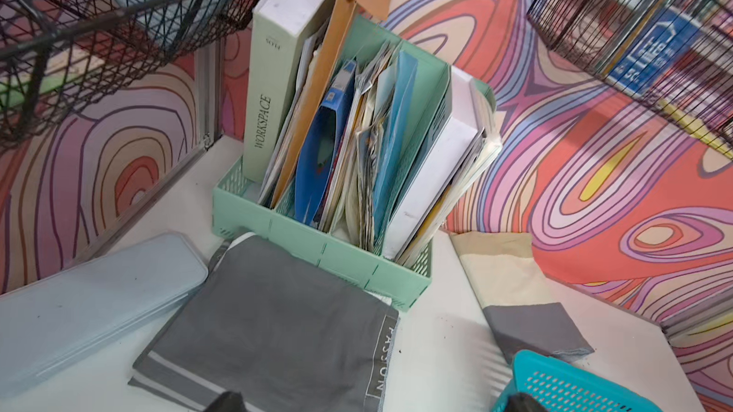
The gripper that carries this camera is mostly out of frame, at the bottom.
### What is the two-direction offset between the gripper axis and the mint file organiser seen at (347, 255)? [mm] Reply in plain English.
The in-plane displacement from the gripper axis to the mint file organiser seen at (347, 255) amounts to 37 millimetres to the left and 136 millimetres down.

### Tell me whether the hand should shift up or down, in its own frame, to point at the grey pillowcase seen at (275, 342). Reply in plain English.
In the gripper's own frame, pointing straight at the grey pillowcase seen at (275, 342) requires the gripper to move down.

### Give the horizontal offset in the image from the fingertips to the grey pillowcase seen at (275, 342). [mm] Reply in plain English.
The sideways correction needed to align the end effector with the grey pillowcase seen at (275, 342) is 127 millimetres to the left.

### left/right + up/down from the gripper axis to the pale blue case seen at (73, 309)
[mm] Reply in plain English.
In the gripper's frame, pointing the fingers straight at the pale blue case seen at (73, 309) calls for a shift of 308 millimetres to the left and 119 millimetres down.

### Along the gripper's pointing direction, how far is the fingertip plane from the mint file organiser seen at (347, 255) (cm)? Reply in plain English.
Along the tool axis, the mint file organiser seen at (347, 255) sits beyond the tool tip by 32.2 centimetres.

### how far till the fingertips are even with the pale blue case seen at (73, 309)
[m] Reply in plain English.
Only counting the approach direction, the pale blue case seen at (73, 309) is forward of the fingertip plane by 0.189 metres.

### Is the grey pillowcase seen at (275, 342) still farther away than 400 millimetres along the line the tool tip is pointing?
nope

